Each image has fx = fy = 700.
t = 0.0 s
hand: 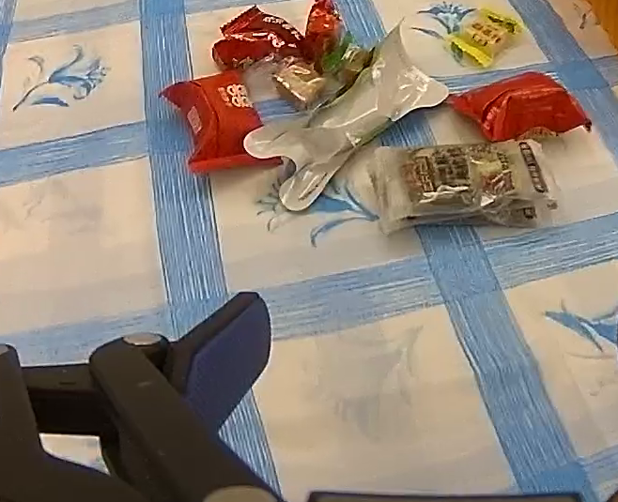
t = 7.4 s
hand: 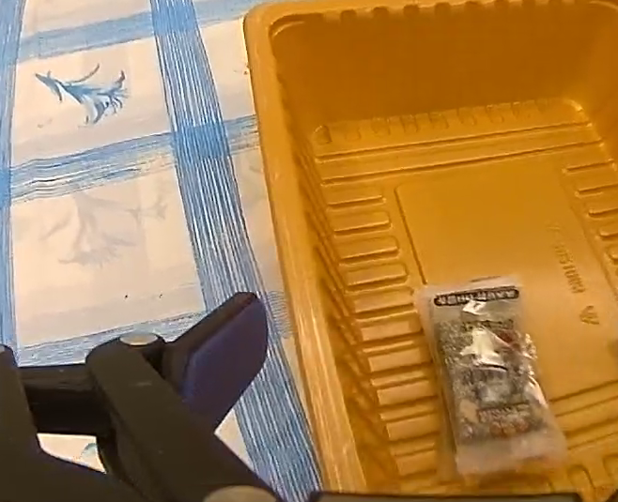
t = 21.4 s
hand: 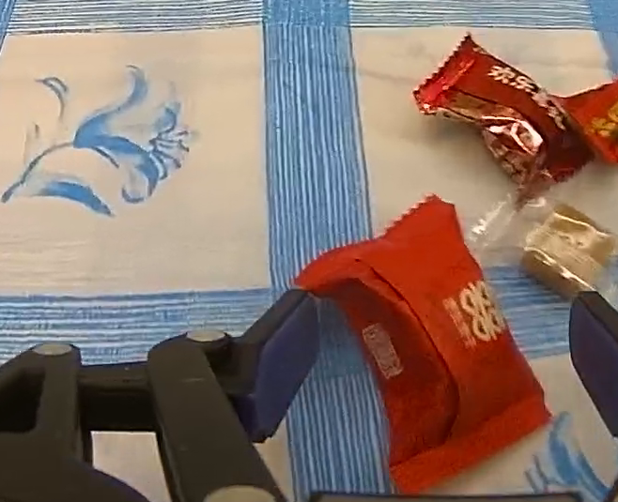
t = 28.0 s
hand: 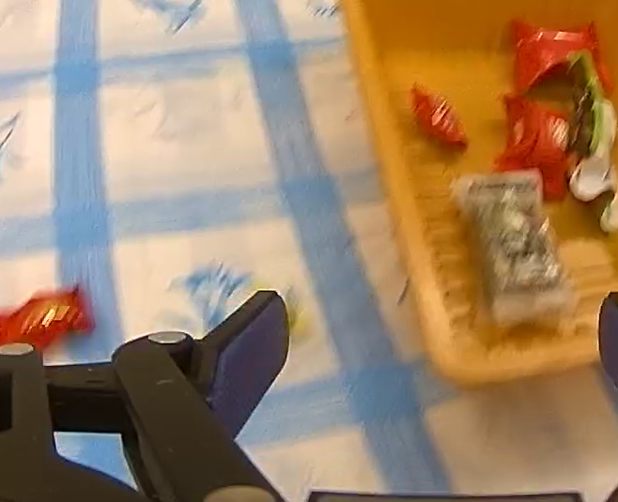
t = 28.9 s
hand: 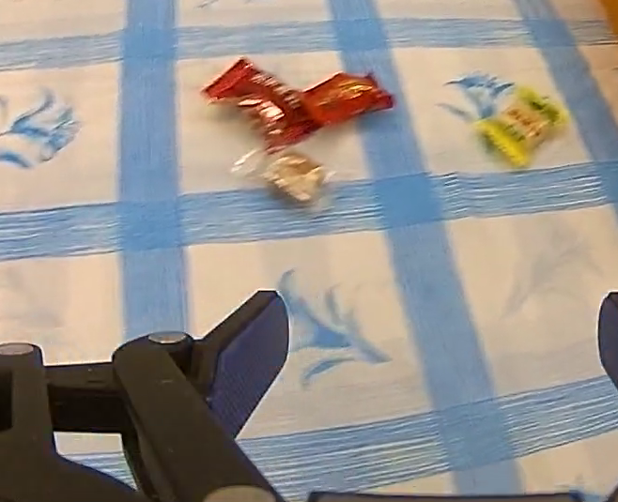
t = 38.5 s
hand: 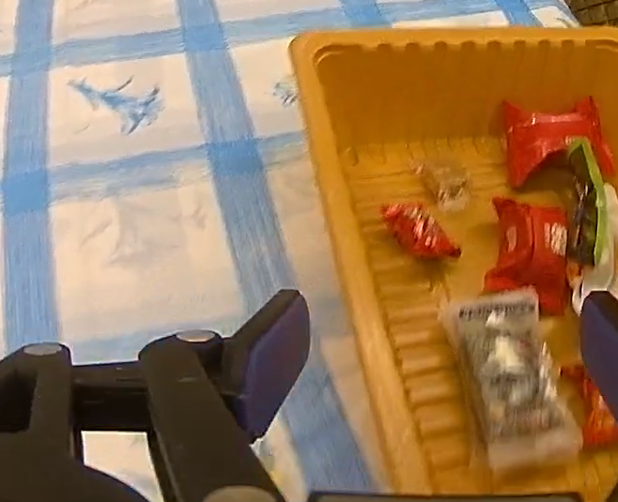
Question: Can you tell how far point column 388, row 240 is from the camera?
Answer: about 363 mm

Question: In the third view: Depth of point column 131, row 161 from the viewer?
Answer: about 200 mm

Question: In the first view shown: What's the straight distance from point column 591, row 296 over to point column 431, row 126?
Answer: about 125 mm

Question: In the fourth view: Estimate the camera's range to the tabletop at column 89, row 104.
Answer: about 391 mm

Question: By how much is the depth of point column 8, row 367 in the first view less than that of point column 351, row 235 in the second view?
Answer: 240 mm

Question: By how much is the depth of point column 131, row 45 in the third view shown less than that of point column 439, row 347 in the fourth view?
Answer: 35 mm

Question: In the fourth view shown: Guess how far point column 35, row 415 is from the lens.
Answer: about 83 mm

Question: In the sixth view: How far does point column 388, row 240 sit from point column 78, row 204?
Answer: about 168 mm

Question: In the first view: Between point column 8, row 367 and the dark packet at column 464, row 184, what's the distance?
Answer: about 255 mm

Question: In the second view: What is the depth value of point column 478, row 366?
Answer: about 270 mm

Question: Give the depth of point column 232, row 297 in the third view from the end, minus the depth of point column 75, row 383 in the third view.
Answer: 240 mm

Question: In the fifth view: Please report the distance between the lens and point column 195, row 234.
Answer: about 309 mm

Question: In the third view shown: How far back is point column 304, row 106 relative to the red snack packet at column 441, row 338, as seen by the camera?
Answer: about 54 mm

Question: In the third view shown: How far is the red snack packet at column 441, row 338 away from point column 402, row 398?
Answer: about 20 mm

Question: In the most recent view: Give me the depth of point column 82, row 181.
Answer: about 379 mm

